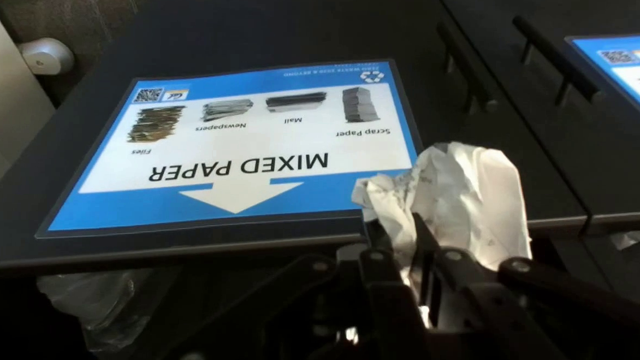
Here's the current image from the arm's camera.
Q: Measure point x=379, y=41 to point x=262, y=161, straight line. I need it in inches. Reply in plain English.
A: 9.4 inches
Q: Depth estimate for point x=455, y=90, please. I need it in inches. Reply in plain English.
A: 14.9 inches or so.
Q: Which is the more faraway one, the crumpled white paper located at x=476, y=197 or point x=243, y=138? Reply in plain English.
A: The farther one is point x=243, y=138.
